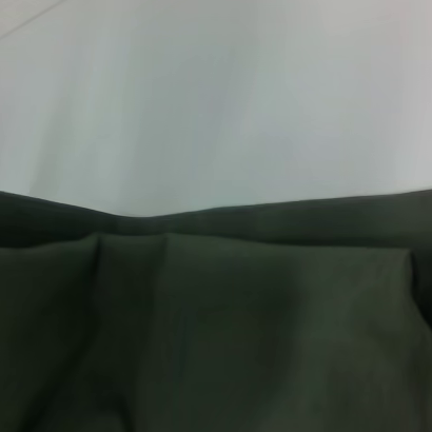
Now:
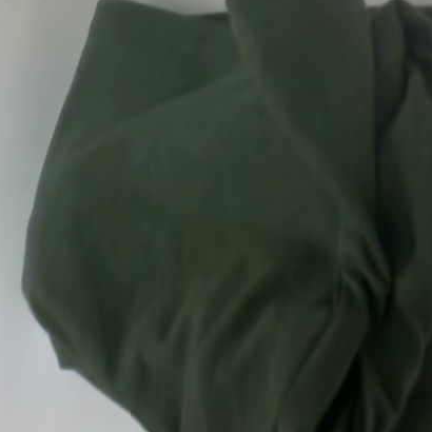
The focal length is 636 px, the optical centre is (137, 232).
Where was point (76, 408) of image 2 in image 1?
out of view
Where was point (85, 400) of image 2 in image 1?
out of view
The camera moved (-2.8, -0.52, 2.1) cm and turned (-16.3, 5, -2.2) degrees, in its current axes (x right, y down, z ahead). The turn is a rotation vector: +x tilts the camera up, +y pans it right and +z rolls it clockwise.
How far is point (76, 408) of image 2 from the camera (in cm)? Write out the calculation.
In image 1: out of view, so can't triangulate
Estimated depth ~ 39.5 cm
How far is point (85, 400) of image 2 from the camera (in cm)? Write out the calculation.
In image 1: out of view, so can't triangulate
Estimated depth ~ 38.9 cm
